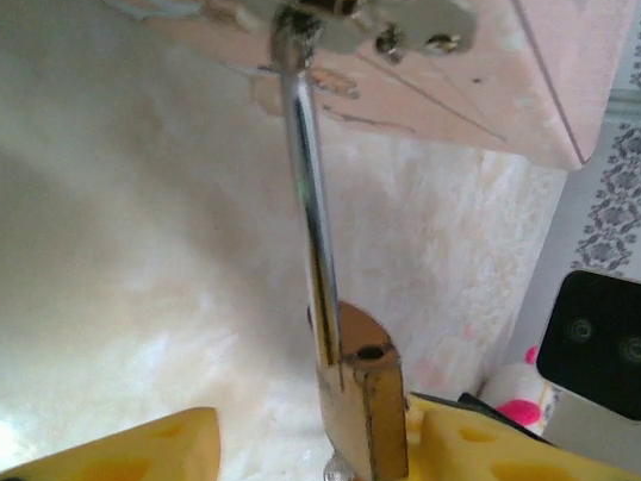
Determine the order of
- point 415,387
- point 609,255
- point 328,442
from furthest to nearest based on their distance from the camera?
point 609,255 → point 415,387 → point 328,442

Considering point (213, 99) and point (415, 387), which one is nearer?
point (213, 99)

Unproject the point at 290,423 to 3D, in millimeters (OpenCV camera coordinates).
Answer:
(-14, 85, 213)

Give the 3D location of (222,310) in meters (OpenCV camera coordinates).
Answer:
(-0.033, 0.024, 0.157)

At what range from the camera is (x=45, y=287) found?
106mm

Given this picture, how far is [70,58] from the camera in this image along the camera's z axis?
0.100 m

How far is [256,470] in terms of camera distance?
20.0 centimetres

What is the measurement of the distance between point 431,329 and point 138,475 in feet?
0.995

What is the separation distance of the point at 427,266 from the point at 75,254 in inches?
9.17

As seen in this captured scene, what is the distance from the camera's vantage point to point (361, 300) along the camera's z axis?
0.241 metres

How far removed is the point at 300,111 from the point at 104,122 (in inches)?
2.40

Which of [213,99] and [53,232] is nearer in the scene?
[53,232]

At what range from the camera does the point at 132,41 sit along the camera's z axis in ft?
0.361

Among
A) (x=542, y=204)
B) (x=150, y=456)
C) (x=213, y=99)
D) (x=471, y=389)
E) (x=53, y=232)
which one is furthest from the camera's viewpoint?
(x=542, y=204)

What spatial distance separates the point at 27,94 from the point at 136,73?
0.026 metres

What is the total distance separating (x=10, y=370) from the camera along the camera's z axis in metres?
0.104

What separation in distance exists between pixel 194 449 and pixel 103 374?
0.062m

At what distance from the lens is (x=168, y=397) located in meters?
0.146

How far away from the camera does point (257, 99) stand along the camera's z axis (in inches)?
5.79

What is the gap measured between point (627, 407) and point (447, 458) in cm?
9.7

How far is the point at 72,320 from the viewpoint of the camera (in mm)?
114

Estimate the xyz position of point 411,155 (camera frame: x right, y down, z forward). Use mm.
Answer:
(47, -44, 245)

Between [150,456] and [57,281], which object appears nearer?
[150,456]
